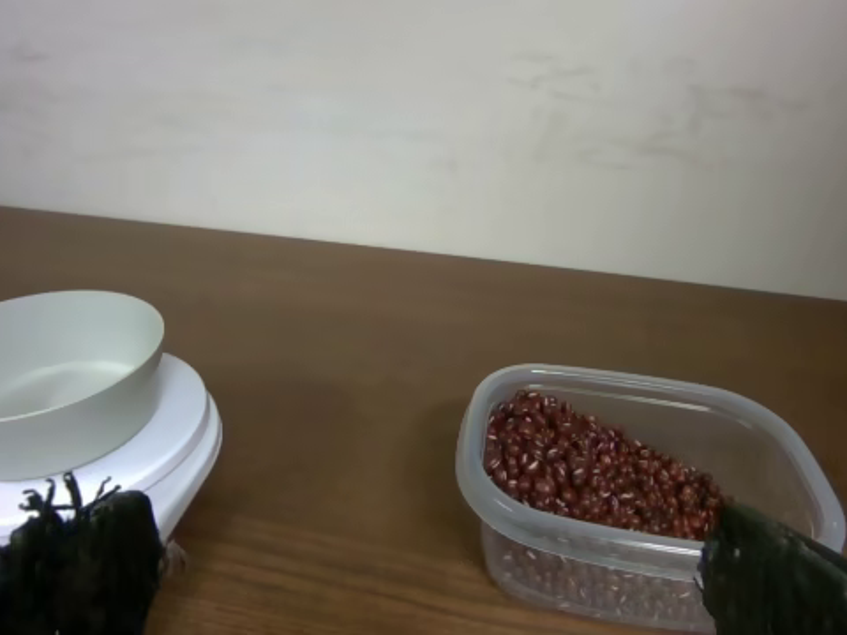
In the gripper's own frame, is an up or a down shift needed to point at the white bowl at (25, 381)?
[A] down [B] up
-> A
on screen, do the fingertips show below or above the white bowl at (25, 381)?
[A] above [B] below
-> B
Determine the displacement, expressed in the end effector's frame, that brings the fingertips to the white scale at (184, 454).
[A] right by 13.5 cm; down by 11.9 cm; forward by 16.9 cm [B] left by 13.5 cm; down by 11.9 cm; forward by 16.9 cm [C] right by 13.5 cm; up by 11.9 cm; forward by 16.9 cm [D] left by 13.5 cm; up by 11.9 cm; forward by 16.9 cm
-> B
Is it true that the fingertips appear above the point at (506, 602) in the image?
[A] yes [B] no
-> A
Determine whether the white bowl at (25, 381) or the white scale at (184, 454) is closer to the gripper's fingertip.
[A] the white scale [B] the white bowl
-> A
